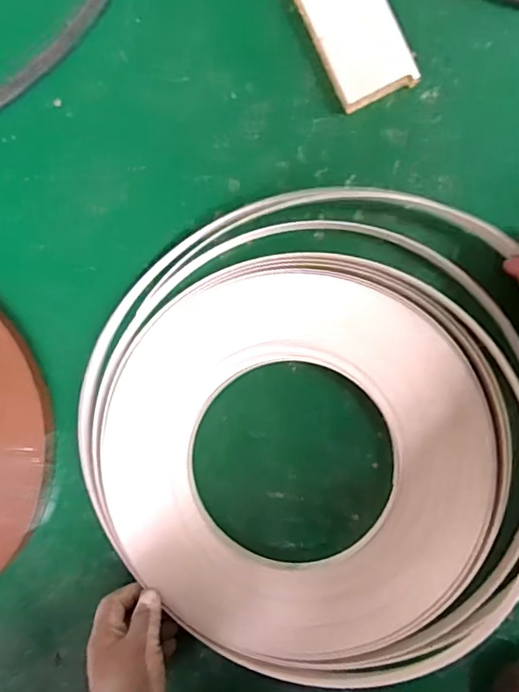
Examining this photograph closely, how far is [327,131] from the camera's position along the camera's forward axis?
1.778ft

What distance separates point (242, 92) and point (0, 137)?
0.850ft

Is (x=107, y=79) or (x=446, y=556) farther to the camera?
(x=107, y=79)

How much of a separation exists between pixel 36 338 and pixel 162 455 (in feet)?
0.621

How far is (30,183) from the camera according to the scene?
575 mm

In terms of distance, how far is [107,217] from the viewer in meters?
0.562

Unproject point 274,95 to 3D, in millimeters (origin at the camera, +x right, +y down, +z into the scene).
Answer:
(13, -238, 549)

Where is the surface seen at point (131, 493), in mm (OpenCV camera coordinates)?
(-126, 146, 515)

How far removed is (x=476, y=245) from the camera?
20.07 inches

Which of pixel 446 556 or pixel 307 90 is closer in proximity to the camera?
pixel 446 556

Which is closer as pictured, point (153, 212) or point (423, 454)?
point (423, 454)

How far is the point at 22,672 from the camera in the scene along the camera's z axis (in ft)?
1.768

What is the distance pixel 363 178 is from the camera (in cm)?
53.2

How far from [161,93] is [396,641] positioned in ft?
1.868

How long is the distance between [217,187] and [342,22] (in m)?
0.182

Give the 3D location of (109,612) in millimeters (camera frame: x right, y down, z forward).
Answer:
(-143, 255, 488)

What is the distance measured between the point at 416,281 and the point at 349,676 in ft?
1.214

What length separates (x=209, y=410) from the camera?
0.530 metres

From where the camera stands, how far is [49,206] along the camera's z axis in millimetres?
570

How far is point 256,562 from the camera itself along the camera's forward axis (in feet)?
1.651

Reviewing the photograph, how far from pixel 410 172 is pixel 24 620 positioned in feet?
1.941
